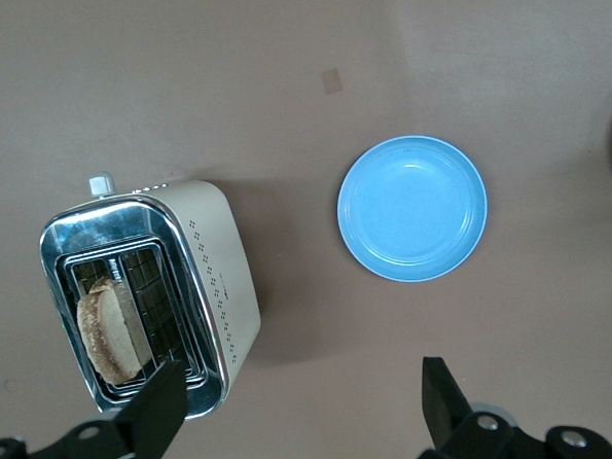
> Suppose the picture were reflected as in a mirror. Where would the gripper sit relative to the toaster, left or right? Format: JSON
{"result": "left"}
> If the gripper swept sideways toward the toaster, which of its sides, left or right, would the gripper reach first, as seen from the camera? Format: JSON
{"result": "right"}
